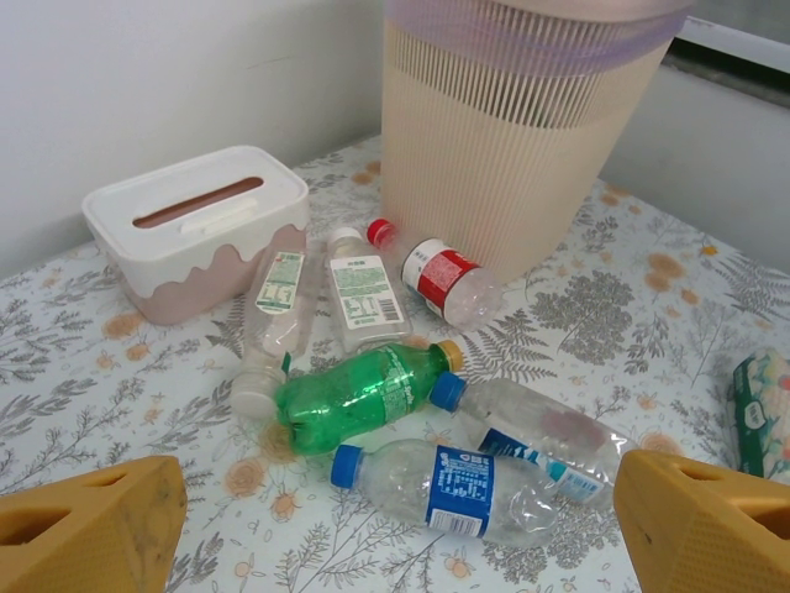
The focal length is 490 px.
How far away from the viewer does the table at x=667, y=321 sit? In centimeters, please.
54.1 cm
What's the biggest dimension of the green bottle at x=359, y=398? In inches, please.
6.3 in
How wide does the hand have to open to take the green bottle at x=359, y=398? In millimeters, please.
58 mm
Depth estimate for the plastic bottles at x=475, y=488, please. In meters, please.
0.325 m
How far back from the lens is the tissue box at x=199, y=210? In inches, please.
17.8 in
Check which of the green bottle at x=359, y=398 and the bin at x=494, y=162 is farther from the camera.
the bin
